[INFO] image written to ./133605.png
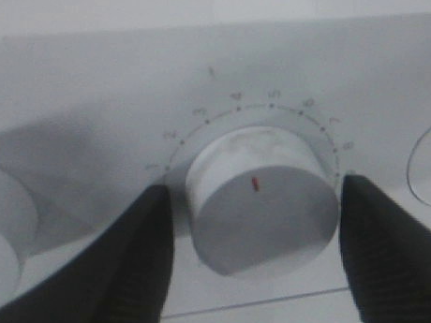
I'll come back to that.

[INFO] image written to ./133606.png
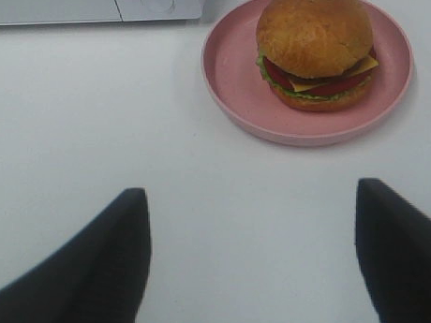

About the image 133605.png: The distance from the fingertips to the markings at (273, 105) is 2.9 cm.
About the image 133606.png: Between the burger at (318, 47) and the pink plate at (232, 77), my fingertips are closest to the burger.
